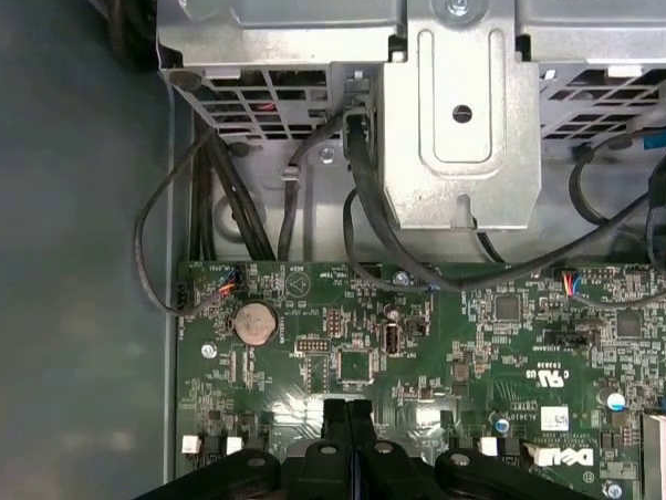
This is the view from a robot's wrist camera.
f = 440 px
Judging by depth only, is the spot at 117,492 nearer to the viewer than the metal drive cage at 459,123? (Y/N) N
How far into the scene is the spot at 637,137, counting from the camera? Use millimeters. 202 mm
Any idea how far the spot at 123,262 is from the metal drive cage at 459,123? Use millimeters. 132 mm
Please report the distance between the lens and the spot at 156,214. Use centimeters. 19.6 cm
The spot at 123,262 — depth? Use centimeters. 16.7 cm
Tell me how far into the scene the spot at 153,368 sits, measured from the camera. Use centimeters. 19.5 cm
